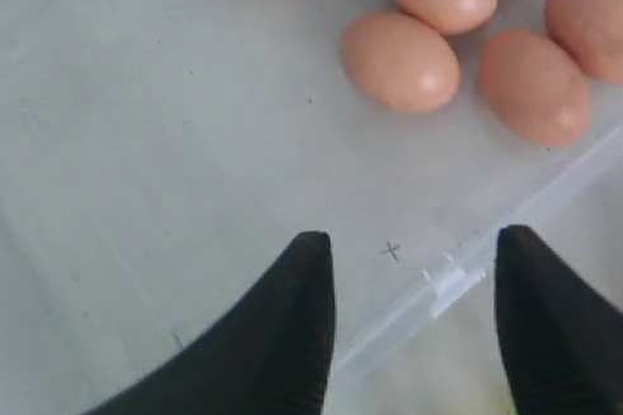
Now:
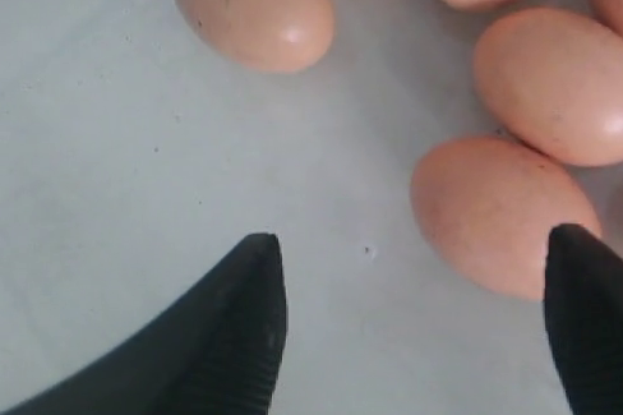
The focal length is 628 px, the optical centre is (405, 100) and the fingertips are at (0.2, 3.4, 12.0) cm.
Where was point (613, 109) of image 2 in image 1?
out of view
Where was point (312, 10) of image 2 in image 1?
out of view
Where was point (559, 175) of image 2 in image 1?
[435, 35]
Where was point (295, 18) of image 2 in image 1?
out of view
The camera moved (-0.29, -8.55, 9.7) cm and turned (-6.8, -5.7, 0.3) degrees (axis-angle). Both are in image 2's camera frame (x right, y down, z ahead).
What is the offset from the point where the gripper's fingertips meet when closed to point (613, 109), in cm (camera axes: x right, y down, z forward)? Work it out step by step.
In image 1: out of view, so can't triangulate
Estimated depth ≈ 17.6 cm
Right of the camera = (x − centre x) × depth ÷ focal length = (613 − 405) × 17.6 ÷ 628 = 5.8 cm
Down from the camera = (y − centre y) × depth ÷ focal length = (109 − 100) × 17.6 ÷ 628 = 0.3 cm
Offset = (right, down, depth) − fingertips = (5.8, 0.3, 17.6) − (0.2, 3.4, 12.0) = (5.6, -3.1, 5.6) cm
Between the fingers? no
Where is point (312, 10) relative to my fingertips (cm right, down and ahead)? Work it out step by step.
In image 1: out of view, so can't triangulate
Estimated depth ≈ 19.7 cm
Right of the camera = (x − centre x) × depth ÷ focal length = (312 − 405) × 19.7 ÷ 628 = -2.9 cm
Down from the camera = (y − centre y) × depth ÷ focal length = (10 − 100) × 19.7 ÷ 628 = -2.8 cm
Offset = (right, down, depth) − fingertips = (-2.9, -2.8, 19.7) − (0.2, 3.4, 12.0) = (-3.1, -6.2, 7.7) cm
Between the fingers? no
